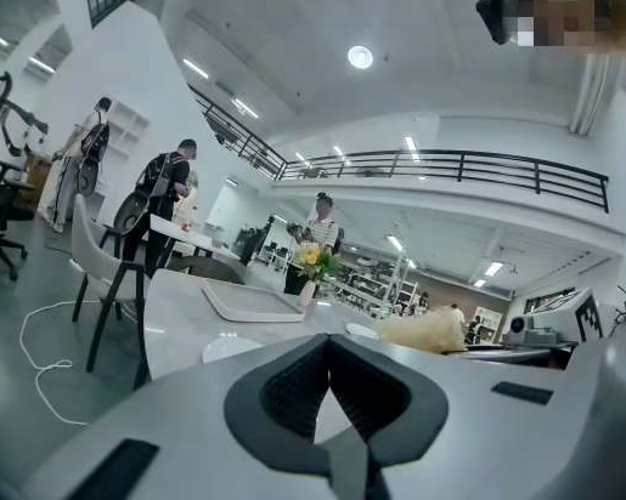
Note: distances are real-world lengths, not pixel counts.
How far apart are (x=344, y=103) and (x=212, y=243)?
193.26 inches

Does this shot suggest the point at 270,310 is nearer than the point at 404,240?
Yes

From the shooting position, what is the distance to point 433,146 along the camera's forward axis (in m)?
2.951

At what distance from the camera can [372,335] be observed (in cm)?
71.3

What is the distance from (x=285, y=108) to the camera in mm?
4879

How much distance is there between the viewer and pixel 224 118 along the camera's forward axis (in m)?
4.167

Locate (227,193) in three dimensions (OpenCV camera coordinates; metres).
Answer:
(-2.515, -1.648, 5.060)

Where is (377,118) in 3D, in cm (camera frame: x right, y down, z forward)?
(155.5, -328.5, 379.4)

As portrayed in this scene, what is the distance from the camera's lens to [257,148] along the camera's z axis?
5091 mm

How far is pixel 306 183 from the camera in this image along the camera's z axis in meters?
4.410

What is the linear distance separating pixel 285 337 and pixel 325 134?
5710mm

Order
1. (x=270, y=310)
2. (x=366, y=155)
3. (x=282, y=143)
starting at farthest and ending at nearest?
(x=282, y=143) → (x=366, y=155) → (x=270, y=310)

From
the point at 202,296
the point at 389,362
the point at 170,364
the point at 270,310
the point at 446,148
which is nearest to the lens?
the point at 389,362

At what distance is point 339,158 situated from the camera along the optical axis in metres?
4.399

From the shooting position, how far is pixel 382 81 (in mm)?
3075

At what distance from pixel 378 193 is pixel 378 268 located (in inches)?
55.62

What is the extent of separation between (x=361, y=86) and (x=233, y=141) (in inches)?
140.67

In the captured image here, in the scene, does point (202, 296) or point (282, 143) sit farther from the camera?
point (282, 143)

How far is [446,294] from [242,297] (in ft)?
19.898

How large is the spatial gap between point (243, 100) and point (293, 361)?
699.7 centimetres

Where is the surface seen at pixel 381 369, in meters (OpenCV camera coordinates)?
(0.027, 0.049, 0.064)

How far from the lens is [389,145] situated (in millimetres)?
3841

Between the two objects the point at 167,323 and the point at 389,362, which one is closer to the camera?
the point at 389,362
